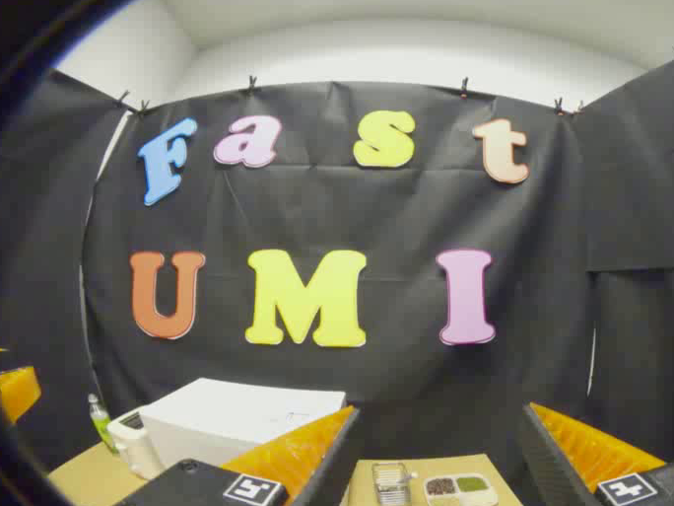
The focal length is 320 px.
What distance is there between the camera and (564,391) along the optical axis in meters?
0.740

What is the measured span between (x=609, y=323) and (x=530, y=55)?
1371 millimetres

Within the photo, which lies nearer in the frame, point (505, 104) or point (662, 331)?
point (662, 331)

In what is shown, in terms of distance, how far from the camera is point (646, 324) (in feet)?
1.700

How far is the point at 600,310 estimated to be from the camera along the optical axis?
0.713m

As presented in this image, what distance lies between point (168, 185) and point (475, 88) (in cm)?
120.4

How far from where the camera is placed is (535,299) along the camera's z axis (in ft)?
2.688

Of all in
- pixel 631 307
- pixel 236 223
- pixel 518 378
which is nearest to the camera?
pixel 631 307

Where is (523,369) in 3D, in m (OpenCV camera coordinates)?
(0.561, 0.408, 0.790)

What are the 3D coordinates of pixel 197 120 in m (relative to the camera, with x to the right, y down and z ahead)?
(-0.606, -0.604, 1.098)

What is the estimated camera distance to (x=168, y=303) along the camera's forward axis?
0.959 m

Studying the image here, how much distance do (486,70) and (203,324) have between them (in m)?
1.509

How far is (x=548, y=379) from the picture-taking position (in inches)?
29.97

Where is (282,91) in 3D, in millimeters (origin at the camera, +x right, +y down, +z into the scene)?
(-259, -702, 1077)

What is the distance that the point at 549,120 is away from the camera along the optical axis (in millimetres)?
903

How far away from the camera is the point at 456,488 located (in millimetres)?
504

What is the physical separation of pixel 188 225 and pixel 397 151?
0.751 meters

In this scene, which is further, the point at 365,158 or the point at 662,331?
the point at 365,158

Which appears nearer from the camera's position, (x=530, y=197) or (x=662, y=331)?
(x=662, y=331)

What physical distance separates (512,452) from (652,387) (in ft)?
1.770

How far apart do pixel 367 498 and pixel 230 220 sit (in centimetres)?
97.2

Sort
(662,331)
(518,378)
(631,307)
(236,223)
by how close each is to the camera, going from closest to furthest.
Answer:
(662,331) → (631,307) → (518,378) → (236,223)

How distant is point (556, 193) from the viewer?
861 mm
